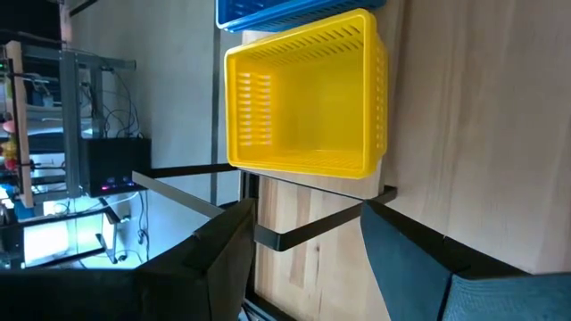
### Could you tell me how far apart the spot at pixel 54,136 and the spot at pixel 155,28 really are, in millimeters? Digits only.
1199

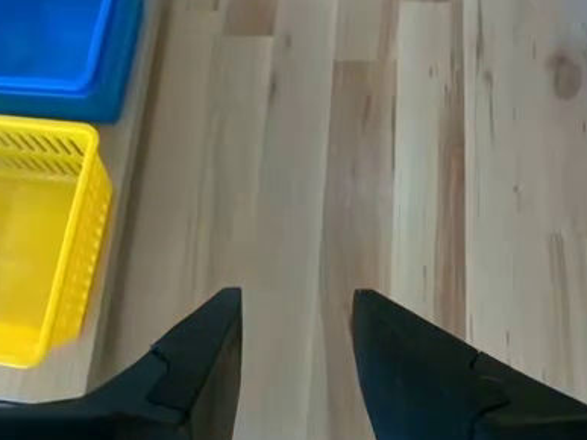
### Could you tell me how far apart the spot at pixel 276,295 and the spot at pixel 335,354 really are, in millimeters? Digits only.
50

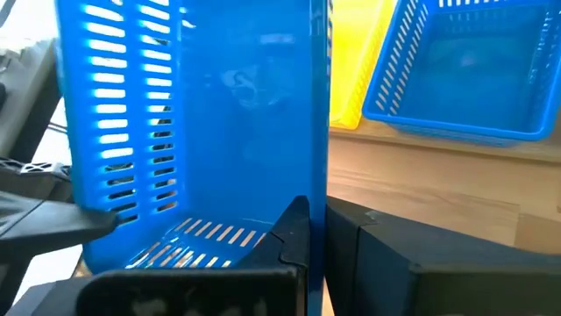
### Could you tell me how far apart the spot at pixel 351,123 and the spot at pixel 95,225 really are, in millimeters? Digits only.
259

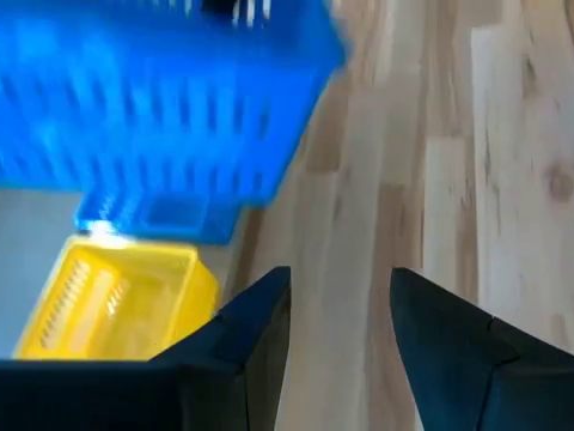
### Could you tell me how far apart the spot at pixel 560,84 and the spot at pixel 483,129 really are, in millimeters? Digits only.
81

